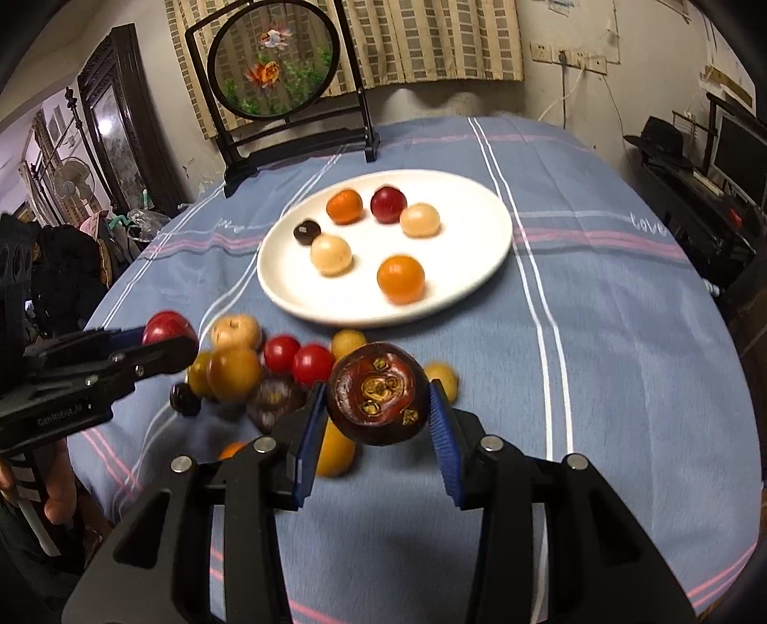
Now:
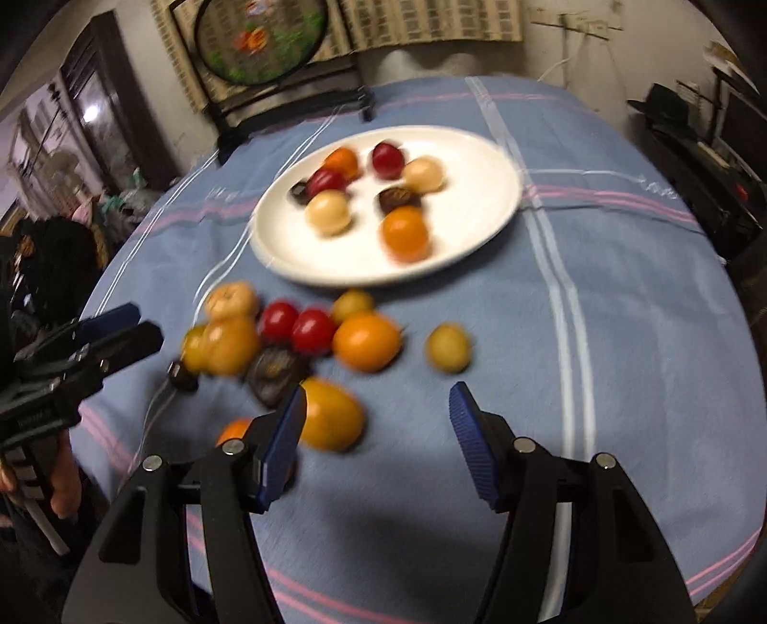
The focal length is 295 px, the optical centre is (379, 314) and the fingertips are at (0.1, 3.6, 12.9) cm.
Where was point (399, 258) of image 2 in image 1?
[394, 300]
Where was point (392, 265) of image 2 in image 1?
[389, 306]
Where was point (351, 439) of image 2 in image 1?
[342, 467]
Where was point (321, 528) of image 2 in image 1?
[312, 545]
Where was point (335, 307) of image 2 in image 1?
[333, 344]
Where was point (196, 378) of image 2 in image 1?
[199, 402]
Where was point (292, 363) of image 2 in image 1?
[291, 394]
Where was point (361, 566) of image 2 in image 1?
[348, 581]
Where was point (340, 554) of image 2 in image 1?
[328, 569]
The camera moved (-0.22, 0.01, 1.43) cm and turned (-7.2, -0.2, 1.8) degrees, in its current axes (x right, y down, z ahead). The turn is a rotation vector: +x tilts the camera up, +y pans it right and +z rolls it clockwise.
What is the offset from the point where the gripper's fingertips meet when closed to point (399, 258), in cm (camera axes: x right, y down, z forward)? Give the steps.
In image 1: (394, 300)
Lens distortion: small
With the camera's turn undone = (394, 300) rotated by (7.2, 0.2, -1.8) degrees = (394, 262)
Parallax in x = 394 - 399 = -5 px, too small to triangulate
Depth ≈ 20.6 cm
Right of the camera = (x - centre x) × depth / focal length = (399 - 379) × 20.6 / 295 = 1.4 cm
Down from the camera = (y - centre y) × depth / focal length = (258 - 314) × 20.6 / 295 = -3.9 cm
From the fingertips = (right, down, depth) - fingertips = (1.4, -3.9, 20.6) - (0.1, 3.6, 12.9) = (1.3, -7.5, 7.7) cm
Between the fingers? no
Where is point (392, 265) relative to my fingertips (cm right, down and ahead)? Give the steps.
In image 1: (389, 306)
Lens distortion: small
With the camera's turn undone = (389, 306) rotated by (7.2, 0.2, -1.8) degrees = (389, 268)
Parallax in x = 389 - 392 = -3 px, too small to triangulate
Depth ≈ 22.3 cm
Right of the camera = (x - centre x) × depth / focal length = (392 - 379) × 22.3 / 295 = 1.0 cm
Down from the camera = (y - centre y) × depth / focal length = (265 - 314) × 22.3 / 295 = -3.7 cm
From the fingertips = (right, down, depth) - fingertips = (1.0, -3.7, 22.3) - (0.1, 3.6, 12.9) = (0.9, -7.3, 9.4) cm
Between the fingers? no
